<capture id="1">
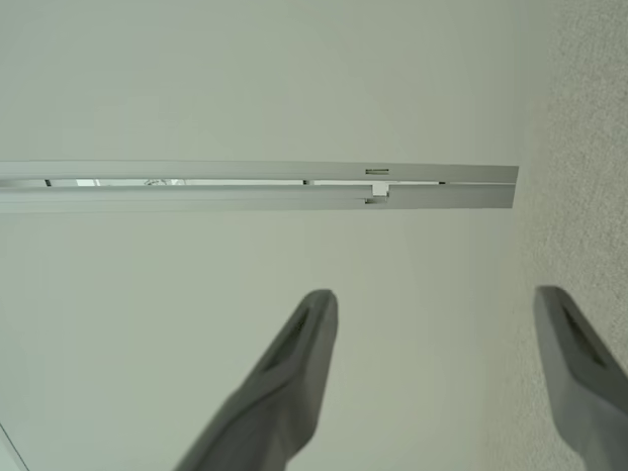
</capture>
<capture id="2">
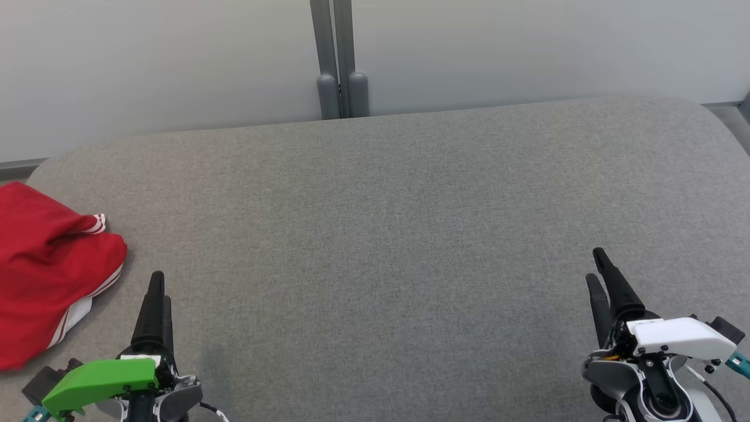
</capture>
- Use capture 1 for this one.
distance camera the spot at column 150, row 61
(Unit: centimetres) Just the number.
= 73.0
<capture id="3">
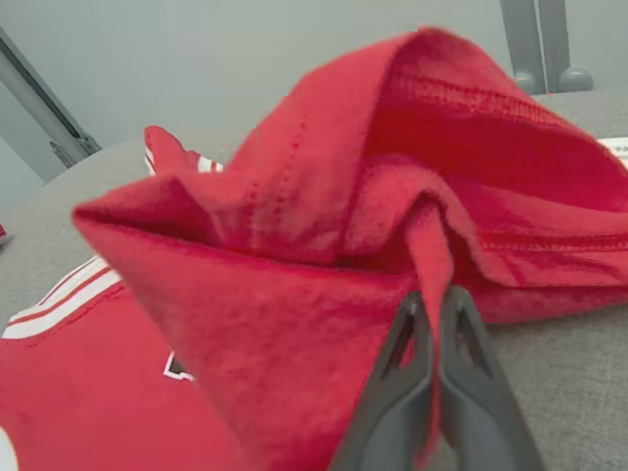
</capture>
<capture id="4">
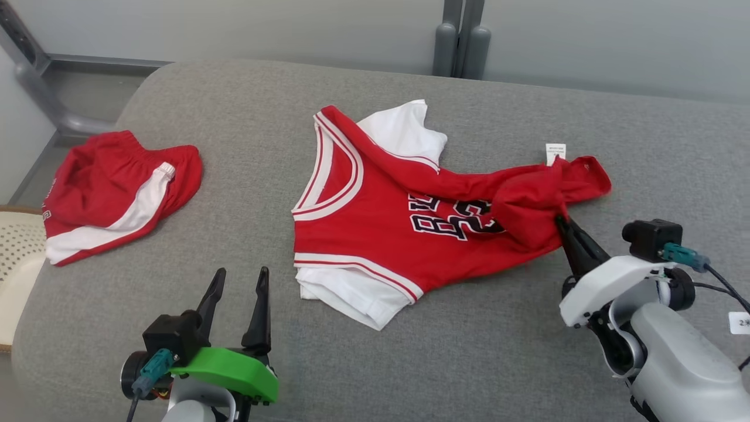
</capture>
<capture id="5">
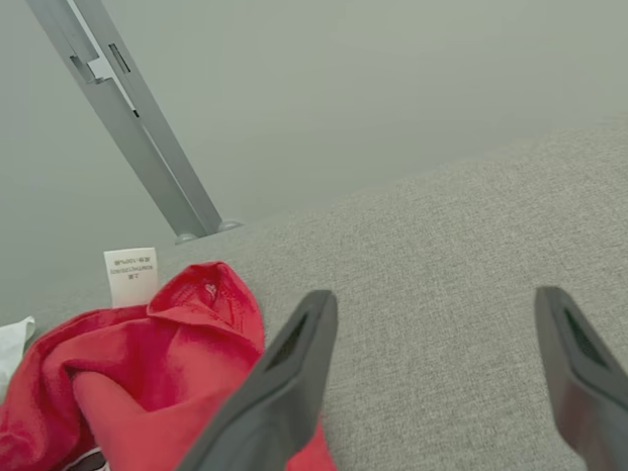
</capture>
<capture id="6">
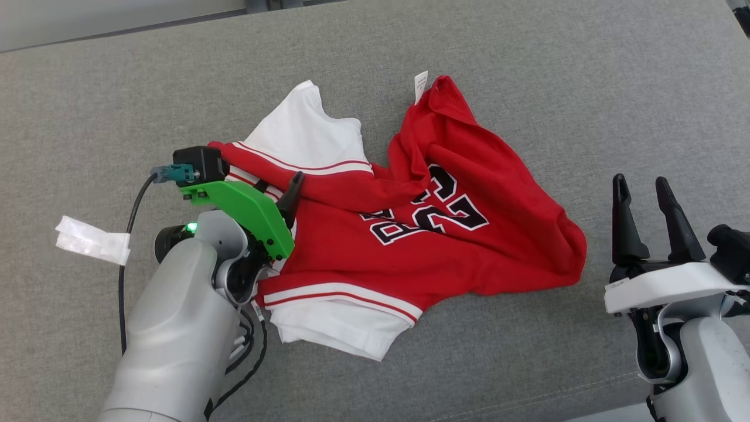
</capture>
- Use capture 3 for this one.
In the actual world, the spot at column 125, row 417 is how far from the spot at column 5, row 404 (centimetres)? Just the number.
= 7.5
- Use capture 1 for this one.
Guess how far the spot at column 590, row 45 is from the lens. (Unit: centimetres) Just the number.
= 25.9
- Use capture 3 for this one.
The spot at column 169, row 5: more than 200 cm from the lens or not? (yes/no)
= No.
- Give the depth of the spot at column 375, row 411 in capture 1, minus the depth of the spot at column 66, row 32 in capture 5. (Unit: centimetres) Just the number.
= 36.4
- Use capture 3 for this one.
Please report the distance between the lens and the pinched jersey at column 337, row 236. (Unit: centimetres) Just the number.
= 12.2
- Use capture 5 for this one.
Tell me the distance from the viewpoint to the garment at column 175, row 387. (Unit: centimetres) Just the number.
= 24.7
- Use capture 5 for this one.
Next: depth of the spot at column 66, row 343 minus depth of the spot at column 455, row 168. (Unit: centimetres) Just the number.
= -12.2
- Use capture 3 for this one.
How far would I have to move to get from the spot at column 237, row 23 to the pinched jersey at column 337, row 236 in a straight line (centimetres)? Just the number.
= 76.7
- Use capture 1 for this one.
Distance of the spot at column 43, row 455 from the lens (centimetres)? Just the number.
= 117.6
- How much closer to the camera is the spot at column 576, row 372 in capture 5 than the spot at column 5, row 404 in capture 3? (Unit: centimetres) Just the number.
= 19.1
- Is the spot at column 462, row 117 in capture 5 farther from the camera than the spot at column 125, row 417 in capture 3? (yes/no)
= Yes.
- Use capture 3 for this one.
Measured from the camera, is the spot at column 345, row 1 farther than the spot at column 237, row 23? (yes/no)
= No.
